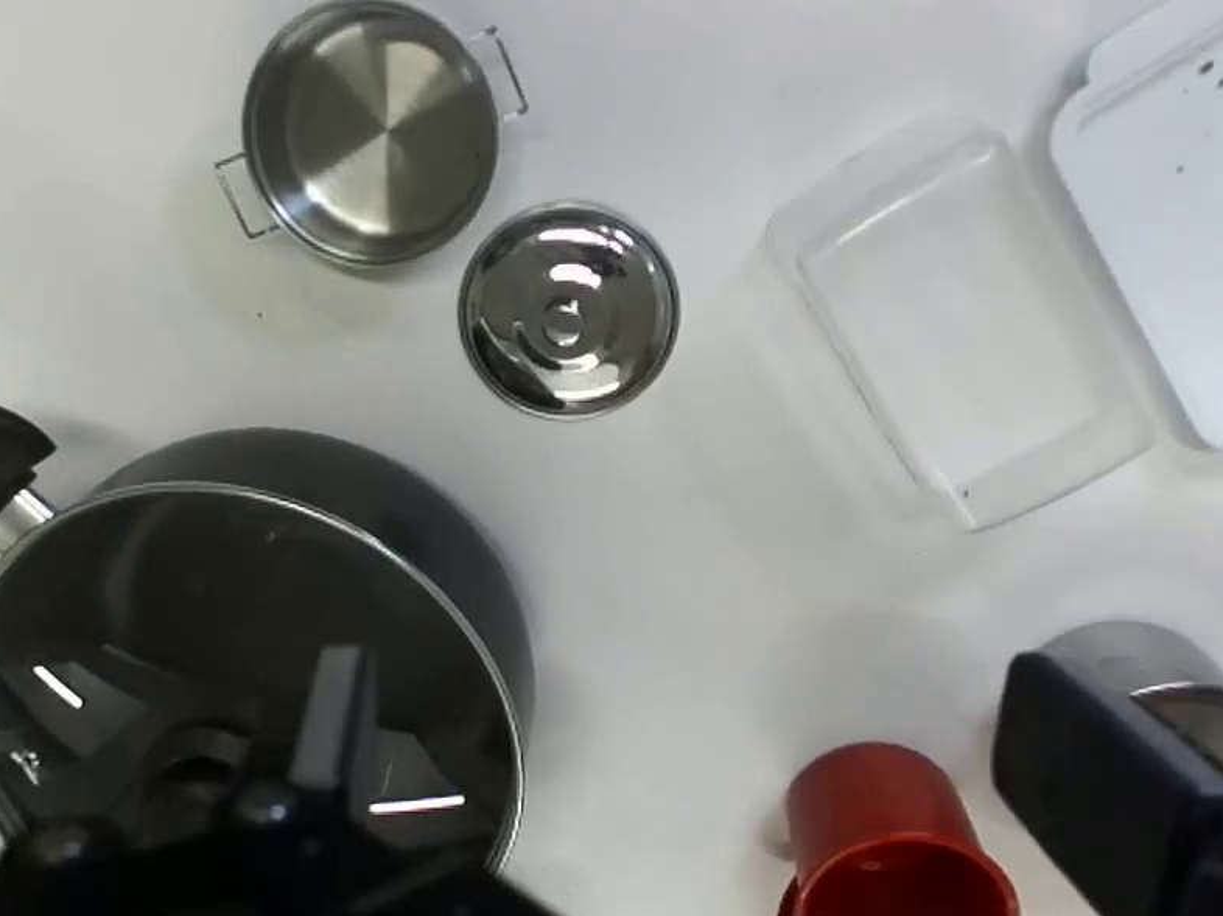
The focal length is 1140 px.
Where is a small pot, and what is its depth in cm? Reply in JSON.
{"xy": [371, 131], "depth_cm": 47.5}
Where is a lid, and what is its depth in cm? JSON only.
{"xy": [568, 310], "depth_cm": 49.0}
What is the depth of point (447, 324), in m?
0.507
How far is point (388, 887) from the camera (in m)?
0.097
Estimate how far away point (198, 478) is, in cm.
48.9
